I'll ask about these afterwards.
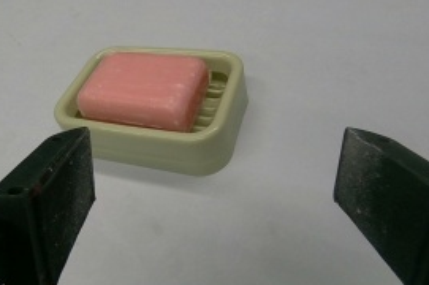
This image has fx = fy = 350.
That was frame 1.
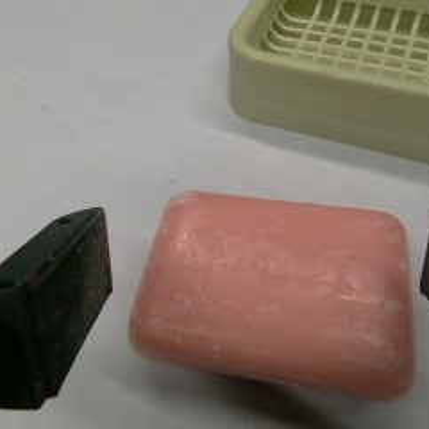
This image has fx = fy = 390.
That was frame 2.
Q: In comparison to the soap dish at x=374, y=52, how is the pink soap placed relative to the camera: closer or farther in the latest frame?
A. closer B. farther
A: A
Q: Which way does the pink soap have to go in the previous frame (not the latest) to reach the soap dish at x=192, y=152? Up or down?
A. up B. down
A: B
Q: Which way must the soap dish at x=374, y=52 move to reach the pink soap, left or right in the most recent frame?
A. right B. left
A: B
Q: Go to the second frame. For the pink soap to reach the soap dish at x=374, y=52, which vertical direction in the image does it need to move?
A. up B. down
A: A
